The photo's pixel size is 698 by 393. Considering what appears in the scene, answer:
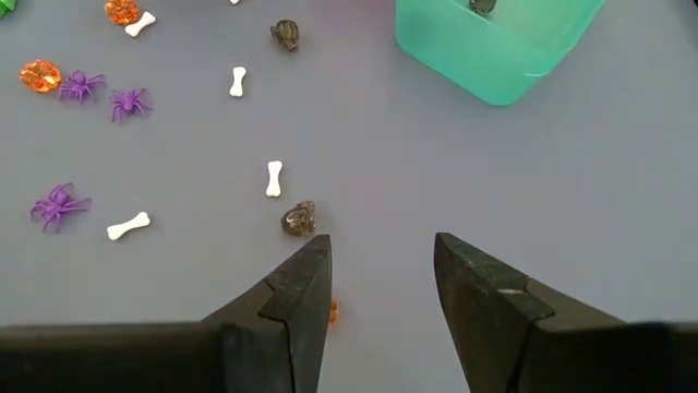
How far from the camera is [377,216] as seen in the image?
231 mm

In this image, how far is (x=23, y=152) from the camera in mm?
242

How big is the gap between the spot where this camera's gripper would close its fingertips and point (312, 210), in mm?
120

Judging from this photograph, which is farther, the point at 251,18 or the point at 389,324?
the point at 251,18

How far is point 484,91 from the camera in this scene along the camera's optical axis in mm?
259

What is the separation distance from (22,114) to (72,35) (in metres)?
0.077

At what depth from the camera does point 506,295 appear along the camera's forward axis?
67 mm

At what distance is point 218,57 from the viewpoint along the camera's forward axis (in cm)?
27.7

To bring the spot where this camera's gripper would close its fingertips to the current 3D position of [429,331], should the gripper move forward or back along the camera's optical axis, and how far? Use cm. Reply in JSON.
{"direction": "forward", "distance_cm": 9.6}

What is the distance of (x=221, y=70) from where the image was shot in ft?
0.892

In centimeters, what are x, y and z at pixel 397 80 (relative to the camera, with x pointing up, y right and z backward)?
(9.0, 3.9, -27.3)

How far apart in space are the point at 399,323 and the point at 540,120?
0.183 metres

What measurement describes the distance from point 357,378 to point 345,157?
0.138m

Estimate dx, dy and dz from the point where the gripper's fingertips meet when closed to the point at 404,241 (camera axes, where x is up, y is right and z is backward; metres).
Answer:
(-0.010, 0.026, -0.116)

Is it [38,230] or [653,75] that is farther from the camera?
[653,75]

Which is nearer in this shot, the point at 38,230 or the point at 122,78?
the point at 38,230

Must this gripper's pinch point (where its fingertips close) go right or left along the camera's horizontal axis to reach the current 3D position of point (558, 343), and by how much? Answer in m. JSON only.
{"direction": "right", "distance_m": 0.021}

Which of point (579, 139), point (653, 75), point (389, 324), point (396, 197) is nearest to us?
point (389, 324)

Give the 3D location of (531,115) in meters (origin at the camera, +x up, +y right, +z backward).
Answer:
(0.062, 0.139, -0.265)

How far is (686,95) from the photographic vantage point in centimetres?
27.7

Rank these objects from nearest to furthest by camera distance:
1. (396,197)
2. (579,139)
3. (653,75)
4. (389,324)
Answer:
(389,324) < (396,197) < (579,139) < (653,75)

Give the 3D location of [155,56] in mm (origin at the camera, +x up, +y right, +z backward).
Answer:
(110, -150, -276)

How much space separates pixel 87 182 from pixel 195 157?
72 millimetres

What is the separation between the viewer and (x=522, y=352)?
0.061m

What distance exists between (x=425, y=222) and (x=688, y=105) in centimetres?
23.6

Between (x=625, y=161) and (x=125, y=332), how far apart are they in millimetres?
314

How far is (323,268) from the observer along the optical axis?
0.087m
